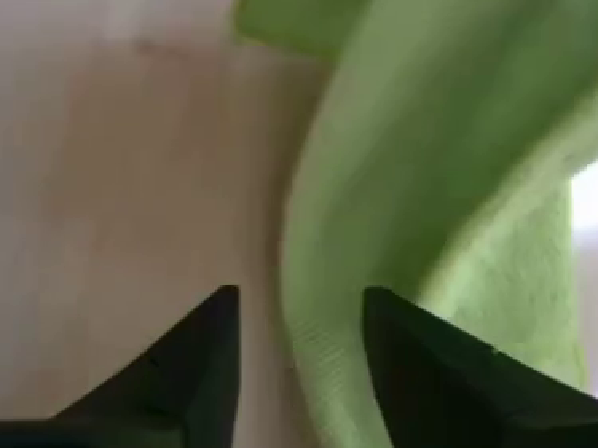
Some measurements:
Q1. you're the gripper. is the green towel at x=517, y=45 less than 3 centimetres from your fingertips? (Y/N)
A1. N.

